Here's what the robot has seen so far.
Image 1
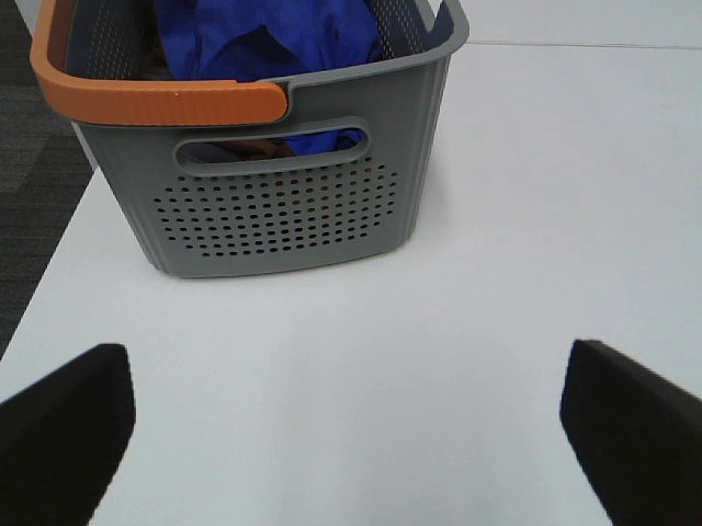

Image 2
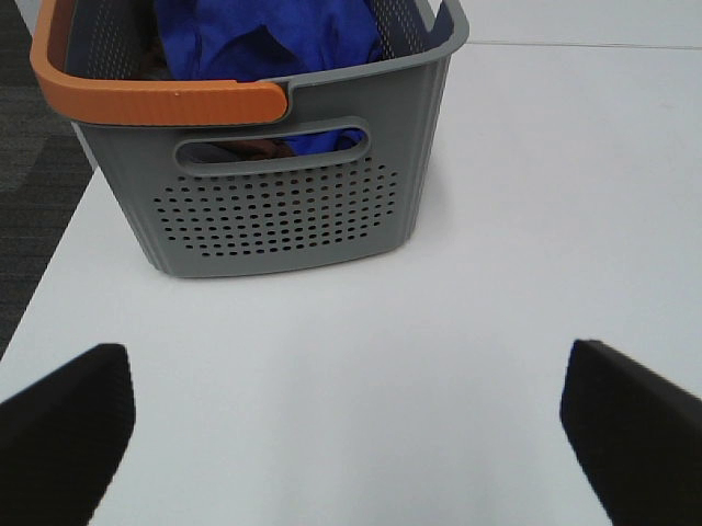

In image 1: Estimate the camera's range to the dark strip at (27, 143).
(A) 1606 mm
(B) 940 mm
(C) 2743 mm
(A) 1606 mm
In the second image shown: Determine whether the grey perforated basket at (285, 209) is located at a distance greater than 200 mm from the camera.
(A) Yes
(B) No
(A) Yes
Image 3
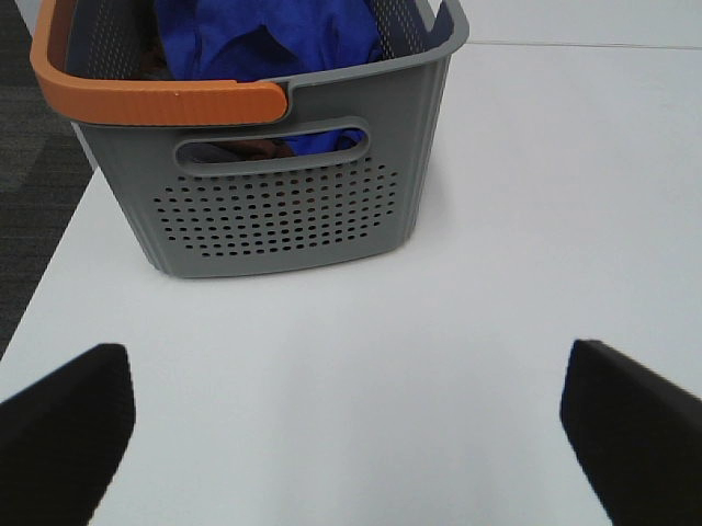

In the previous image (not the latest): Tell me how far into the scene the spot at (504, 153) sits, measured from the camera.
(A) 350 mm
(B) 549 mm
(B) 549 mm
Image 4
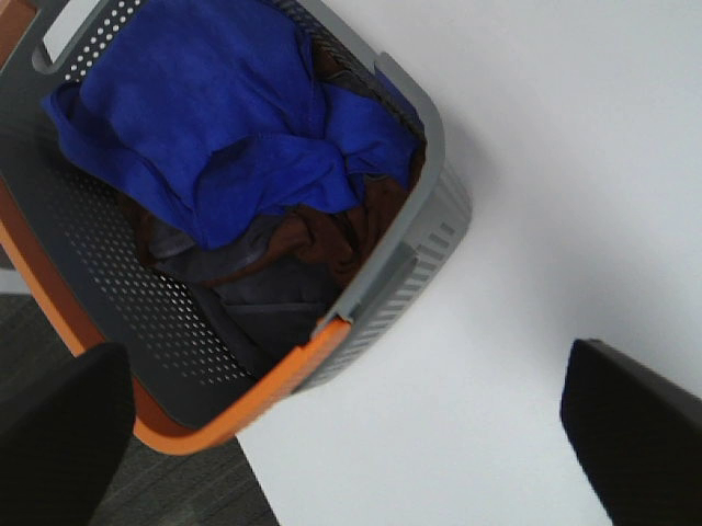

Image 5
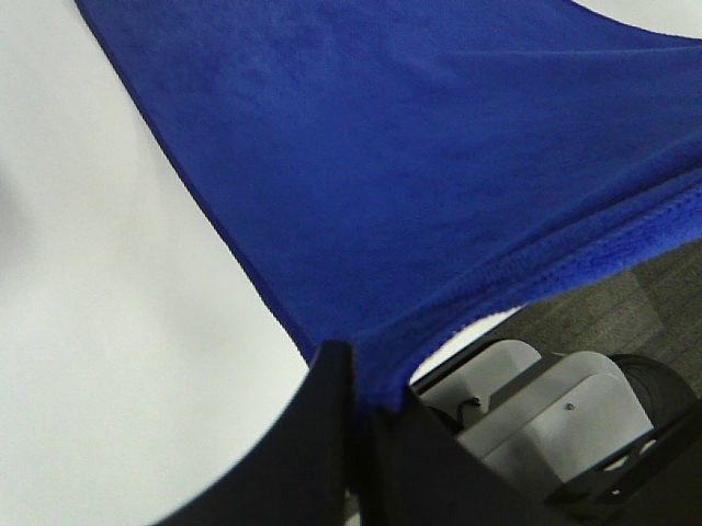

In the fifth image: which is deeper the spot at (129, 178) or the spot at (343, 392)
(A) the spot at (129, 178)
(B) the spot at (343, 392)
(A) the spot at (129, 178)
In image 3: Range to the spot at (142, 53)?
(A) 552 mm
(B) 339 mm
(A) 552 mm
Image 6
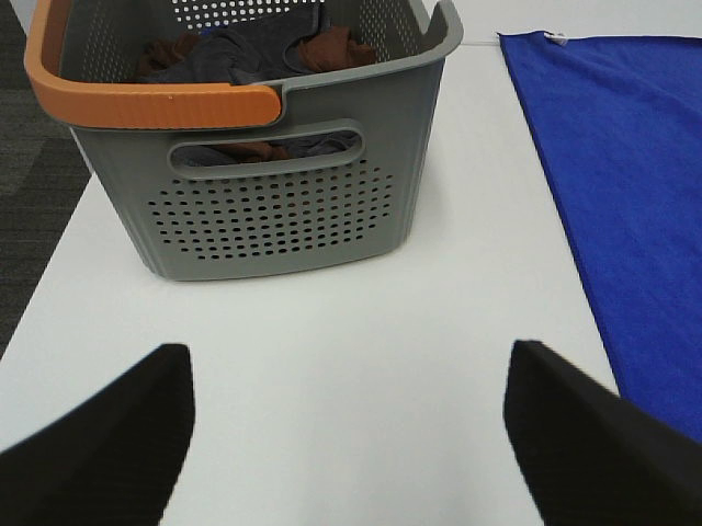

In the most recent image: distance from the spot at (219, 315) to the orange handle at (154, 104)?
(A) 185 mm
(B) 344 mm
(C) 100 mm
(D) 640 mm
(A) 185 mm
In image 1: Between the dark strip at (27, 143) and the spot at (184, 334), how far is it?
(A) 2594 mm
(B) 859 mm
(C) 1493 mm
(C) 1493 mm
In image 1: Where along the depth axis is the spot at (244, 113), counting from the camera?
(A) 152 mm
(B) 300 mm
(B) 300 mm
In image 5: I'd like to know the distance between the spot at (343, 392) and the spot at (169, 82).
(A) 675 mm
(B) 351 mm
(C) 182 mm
(B) 351 mm
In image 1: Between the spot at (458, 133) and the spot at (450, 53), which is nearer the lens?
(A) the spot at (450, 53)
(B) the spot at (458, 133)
(A) the spot at (450, 53)
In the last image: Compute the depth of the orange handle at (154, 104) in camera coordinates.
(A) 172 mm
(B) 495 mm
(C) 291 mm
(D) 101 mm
(C) 291 mm
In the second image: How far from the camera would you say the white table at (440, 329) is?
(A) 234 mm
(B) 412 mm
(B) 412 mm
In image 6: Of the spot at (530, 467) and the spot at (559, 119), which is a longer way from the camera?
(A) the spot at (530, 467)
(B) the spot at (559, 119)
(B) the spot at (559, 119)
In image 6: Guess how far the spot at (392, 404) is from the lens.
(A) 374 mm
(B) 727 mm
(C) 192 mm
(A) 374 mm
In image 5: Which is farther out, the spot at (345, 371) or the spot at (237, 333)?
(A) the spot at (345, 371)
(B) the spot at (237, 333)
(B) the spot at (237, 333)
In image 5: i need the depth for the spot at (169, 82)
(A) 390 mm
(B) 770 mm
(A) 390 mm
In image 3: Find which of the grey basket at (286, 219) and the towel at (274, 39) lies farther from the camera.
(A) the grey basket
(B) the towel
(B) the towel
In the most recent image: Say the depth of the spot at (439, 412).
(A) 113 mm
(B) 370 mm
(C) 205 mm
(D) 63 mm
(B) 370 mm
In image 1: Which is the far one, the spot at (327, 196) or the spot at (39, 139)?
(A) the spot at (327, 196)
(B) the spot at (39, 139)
(B) the spot at (39, 139)
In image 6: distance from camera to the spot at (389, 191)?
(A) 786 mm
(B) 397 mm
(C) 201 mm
(B) 397 mm
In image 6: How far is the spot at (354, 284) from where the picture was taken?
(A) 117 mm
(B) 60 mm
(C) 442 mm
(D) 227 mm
(C) 442 mm
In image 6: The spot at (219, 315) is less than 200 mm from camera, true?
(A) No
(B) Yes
(A) No
